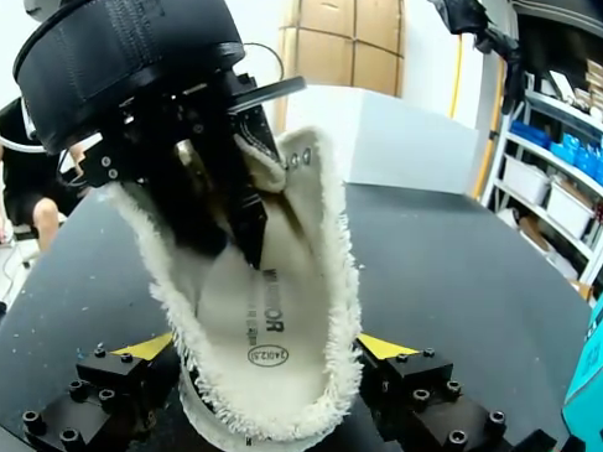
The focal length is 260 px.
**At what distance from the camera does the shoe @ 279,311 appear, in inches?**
4.9

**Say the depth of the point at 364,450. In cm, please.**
8.2

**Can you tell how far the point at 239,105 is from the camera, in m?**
0.113

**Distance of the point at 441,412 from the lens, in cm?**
5.1

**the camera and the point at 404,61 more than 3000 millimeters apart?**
No.

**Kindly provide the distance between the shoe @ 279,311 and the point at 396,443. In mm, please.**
91

